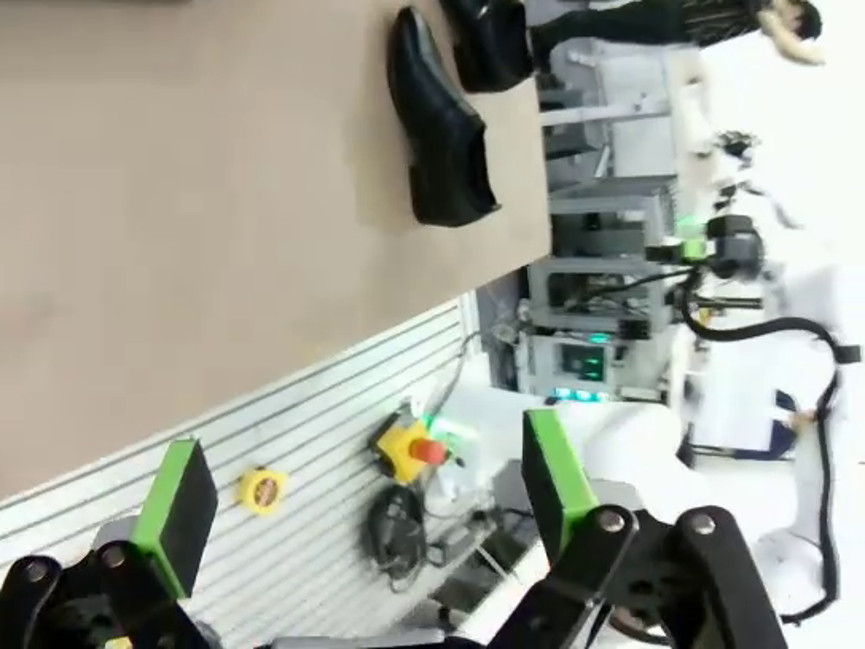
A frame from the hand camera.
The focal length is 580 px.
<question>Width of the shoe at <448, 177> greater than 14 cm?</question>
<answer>no</answer>
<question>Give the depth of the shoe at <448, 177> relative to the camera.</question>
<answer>65.6 cm</answer>
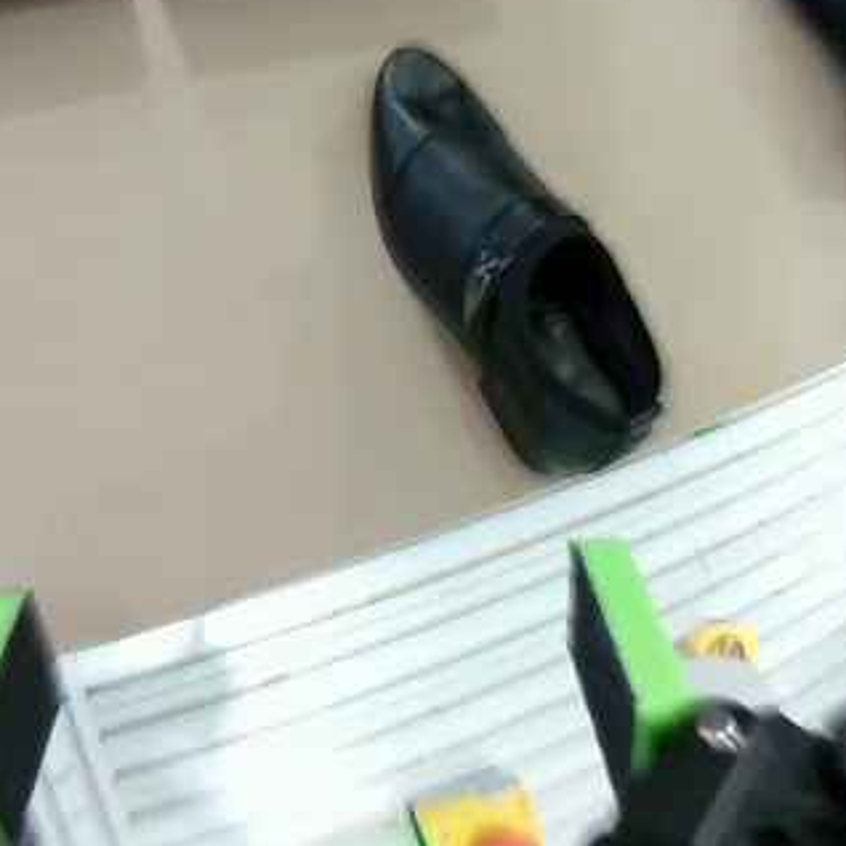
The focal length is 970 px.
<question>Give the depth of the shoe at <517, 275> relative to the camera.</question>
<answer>49.8 cm</answer>
